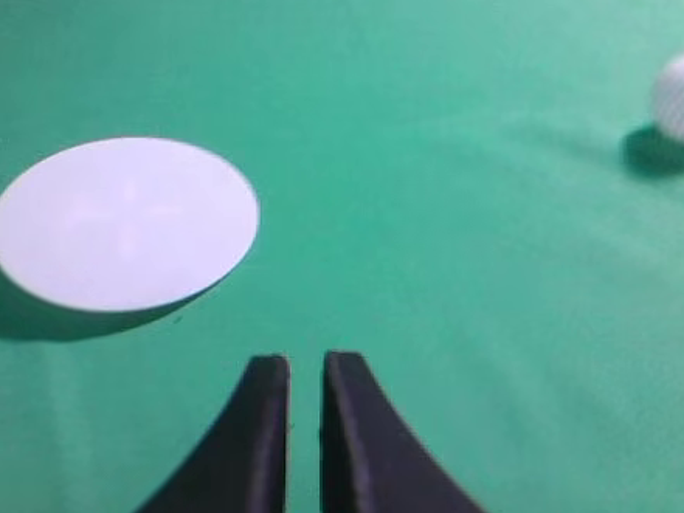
Is the surface at x=669, y=160 nearer the camera than the surface at x=357, y=86, or is it the reverse?
The surface at x=669, y=160
What's the camera depth reading for the surface at x=24, y=8? Measure in cm.
53.8 centimeters
From this vantage point, how far off is the surface at x=517, y=439? Measure in cm.
26.0 centimeters
